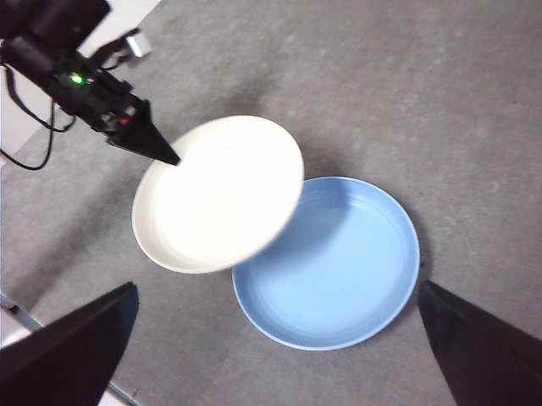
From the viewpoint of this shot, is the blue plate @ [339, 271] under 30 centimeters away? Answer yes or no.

No

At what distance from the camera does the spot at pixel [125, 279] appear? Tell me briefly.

The spot at pixel [125, 279] sits 49.3 centimeters from the camera.

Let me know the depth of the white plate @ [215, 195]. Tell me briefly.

The camera depth at the white plate @ [215, 195] is 44.2 centimeters.

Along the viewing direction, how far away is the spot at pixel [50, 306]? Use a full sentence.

The spot at pixel [50, 306] has a depth from the camera of 50.7 centimeters.

